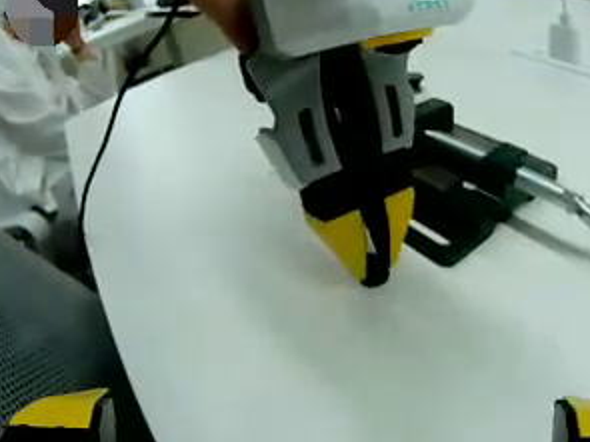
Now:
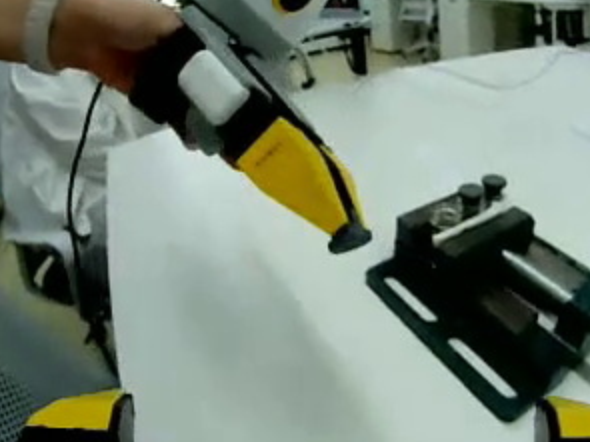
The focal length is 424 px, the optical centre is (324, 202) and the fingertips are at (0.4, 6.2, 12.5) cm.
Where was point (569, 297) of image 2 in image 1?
[484, 154]
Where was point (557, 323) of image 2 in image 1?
[480, 181]
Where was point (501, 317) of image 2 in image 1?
[426, 179]
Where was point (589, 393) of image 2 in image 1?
[523, 242]
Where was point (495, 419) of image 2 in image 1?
[433, 264]
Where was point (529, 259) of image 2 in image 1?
[450, 135]
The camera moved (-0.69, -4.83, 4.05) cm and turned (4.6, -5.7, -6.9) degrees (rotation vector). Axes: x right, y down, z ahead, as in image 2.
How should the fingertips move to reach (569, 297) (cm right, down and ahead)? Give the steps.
Match in image 1: (484, 154)
Lens distortion: too large to triangulate
Estimated depth ≈ 20.7 cm
Right of the camera ≈ 13.8 cm
Down from the camera ≈ 5.3 cm
Offset = (right, down, depth) - fingertips = (13.8, 5.3, 20.7) - (0.4, 6.2, 12.5) = (13.4, -0.9, 8.2) cm
Would closing now pinch that exact spot? no
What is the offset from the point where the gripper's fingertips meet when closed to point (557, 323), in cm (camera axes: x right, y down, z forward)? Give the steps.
Match in image 1: (480, 181)
Lens distortion: too large to triangulate
Estimated depth ≈ 20.8 cm
Right of the camera ≈ 13.2 cm
Down from the camera ≈ 6.8 cm
Offset = (right, down, depth) - fingertips = (13.2, 6.8, 20.8) - (0.4, 6.2, 12.5) = (12.8, 0.6, 8.3) cm
Would closing now pinch that exact spot? no
